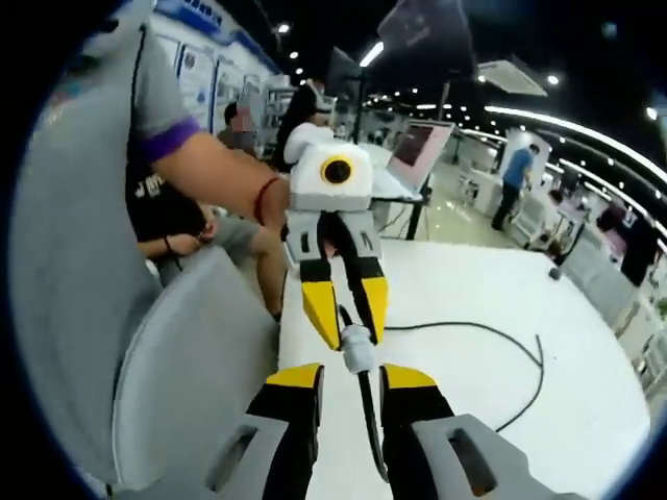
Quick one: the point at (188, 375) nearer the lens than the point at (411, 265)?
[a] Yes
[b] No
a
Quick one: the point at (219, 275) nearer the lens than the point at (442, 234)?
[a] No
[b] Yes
b
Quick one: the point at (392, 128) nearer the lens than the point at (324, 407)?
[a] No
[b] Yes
a
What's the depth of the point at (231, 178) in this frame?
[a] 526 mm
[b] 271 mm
b
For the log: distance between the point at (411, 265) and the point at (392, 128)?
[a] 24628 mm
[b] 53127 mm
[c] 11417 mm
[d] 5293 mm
d
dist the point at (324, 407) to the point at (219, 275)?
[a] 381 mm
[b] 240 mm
b
